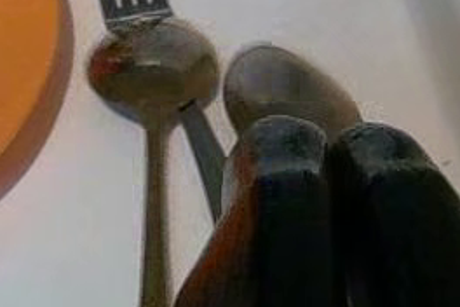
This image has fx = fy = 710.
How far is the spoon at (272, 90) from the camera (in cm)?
23.9
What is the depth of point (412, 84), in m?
0.24
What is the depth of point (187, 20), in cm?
27.0
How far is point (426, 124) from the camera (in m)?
0.23
